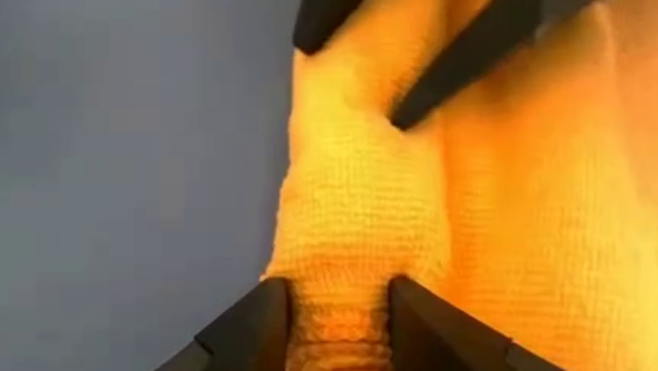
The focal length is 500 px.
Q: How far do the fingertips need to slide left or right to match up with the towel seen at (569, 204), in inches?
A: 2 to the right
